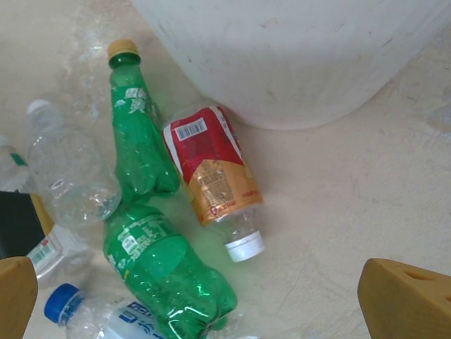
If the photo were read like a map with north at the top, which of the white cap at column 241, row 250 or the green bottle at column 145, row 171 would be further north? The green bottle
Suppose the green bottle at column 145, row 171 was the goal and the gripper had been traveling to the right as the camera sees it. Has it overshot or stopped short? Overshot
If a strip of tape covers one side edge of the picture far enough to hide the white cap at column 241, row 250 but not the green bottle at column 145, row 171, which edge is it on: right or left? Right
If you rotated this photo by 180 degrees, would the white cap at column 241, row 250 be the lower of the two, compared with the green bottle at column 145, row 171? No
